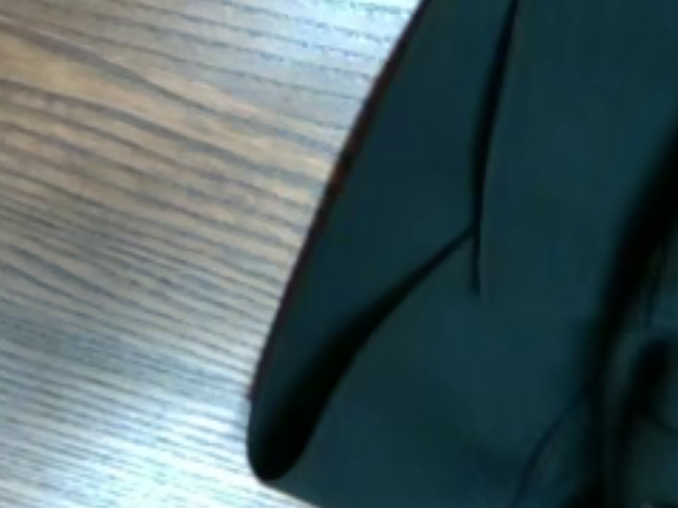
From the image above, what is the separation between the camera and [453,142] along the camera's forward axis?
0.238 meters

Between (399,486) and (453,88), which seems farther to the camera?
(399,486)

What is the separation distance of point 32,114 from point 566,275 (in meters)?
0.145

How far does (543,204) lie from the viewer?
247mm

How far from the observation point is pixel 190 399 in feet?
0.818

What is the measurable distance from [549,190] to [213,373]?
10.0cm

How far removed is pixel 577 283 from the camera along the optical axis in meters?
0.255

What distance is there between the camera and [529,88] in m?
0.236

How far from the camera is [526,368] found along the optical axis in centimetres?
26.1

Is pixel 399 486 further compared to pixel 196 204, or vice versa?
pixel 399 486

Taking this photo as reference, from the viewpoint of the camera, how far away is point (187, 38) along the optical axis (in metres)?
0.219

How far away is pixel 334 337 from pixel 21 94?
0.103 m

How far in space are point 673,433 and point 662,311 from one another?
0.038 m

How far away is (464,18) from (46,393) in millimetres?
146

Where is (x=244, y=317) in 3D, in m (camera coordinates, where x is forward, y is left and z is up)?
(0.244, 0.026, -0.017)

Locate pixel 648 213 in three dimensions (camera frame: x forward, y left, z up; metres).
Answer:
(0.251, -0.078, 0.011)

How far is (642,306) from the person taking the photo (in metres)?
0.252

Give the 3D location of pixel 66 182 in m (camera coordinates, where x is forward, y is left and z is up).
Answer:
(0.225, 0.069, 0.018)

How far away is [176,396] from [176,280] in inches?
1.32

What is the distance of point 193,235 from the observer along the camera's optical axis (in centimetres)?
23.5

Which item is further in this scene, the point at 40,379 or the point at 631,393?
the point at 631,393
